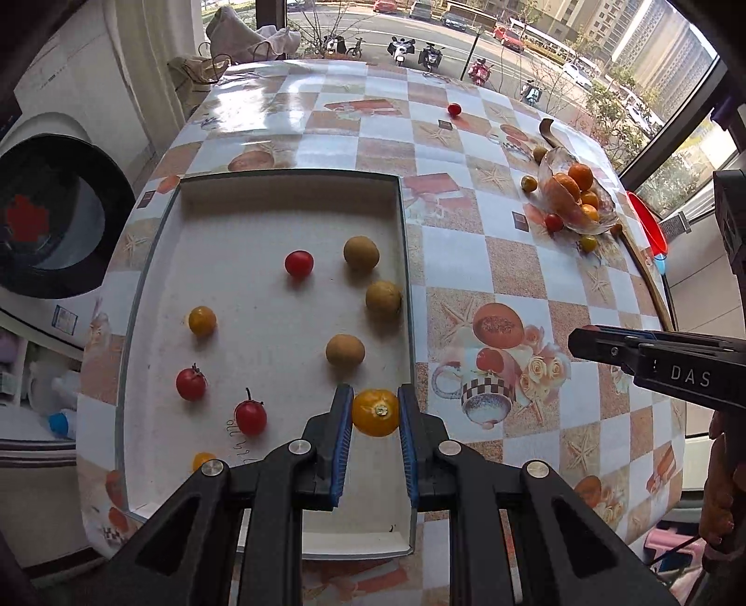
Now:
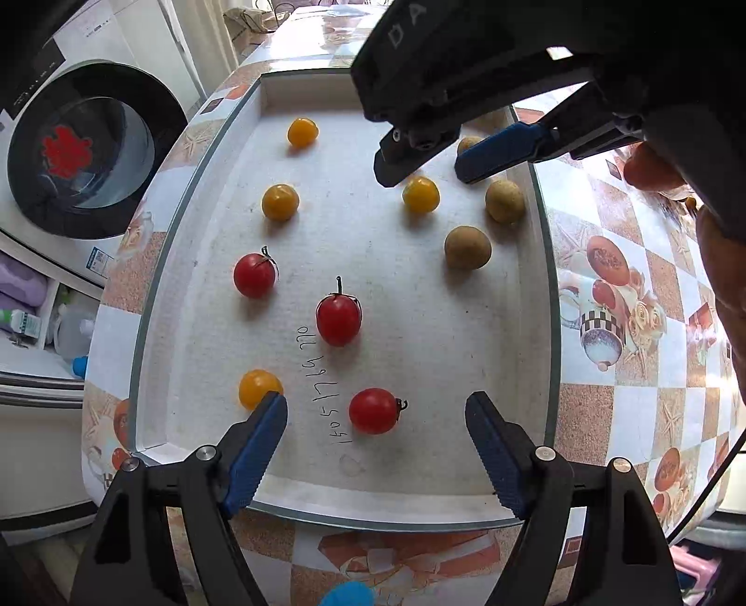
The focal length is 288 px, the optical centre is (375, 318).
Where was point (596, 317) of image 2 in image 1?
[479, 384]
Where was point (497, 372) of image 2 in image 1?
[377, 444]
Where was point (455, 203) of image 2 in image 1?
[340, 305]
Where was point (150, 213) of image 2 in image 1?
[106, 315]
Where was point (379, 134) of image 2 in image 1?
[280, 233]
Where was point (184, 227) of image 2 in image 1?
[135, 342]
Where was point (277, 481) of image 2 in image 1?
hidden
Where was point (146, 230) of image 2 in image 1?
[106, 331]
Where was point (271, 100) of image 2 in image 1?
[192, 200]
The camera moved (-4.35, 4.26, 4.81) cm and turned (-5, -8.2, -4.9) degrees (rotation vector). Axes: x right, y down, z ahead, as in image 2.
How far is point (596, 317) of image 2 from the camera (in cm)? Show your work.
In image 1: (479, 384)
Lens distortion: too large to triangulate
Estimated depth: about 15.5 cm
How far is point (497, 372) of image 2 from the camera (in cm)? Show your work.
In image 1: (377, 444)
Lens distortion: too large to triangulate
Estimated depth: about 14.3 cm
